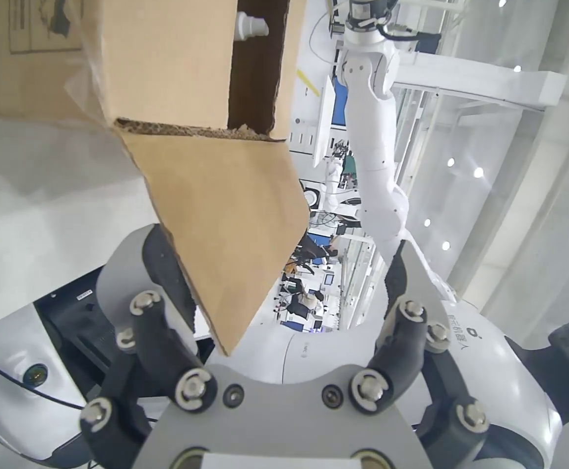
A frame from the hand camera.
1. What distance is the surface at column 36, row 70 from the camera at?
Around 9.5 cm.
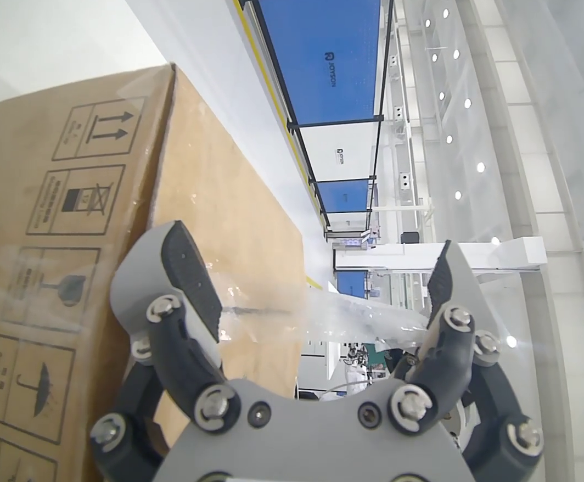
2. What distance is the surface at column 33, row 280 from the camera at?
Around 11.4 cm.
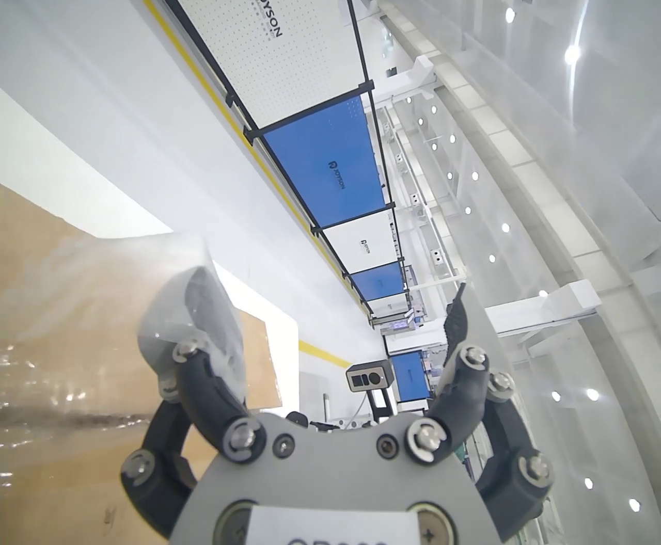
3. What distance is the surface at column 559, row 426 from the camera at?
Around 465.5 cm.
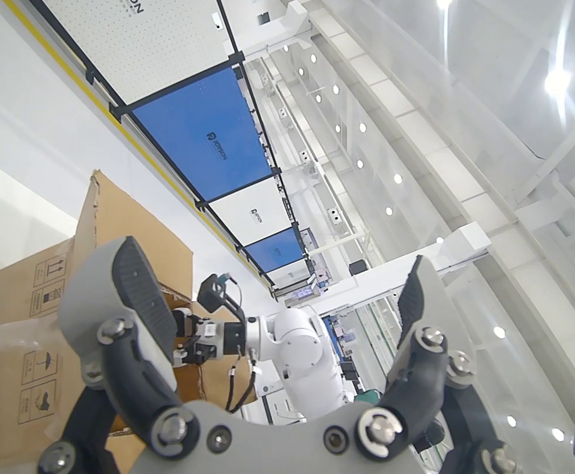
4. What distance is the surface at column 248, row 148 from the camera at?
Around 309.0 cm.
